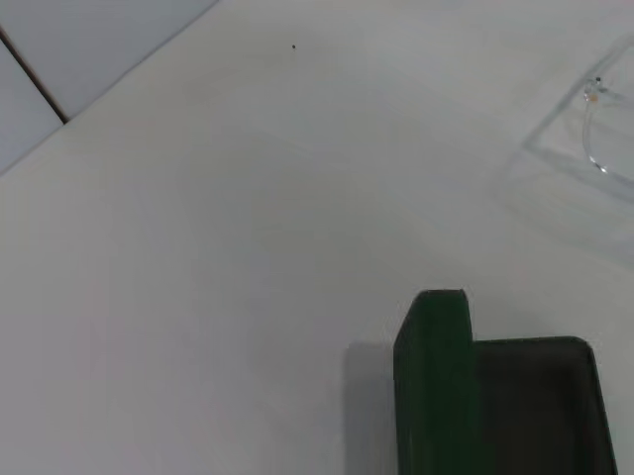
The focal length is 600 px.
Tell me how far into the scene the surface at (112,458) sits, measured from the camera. 27.5 cm.
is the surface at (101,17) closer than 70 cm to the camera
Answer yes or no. Yes.
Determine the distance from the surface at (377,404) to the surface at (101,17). 26.4 cm.
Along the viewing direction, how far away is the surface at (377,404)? 27.2 cm.
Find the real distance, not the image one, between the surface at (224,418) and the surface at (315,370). 4.7 cm.
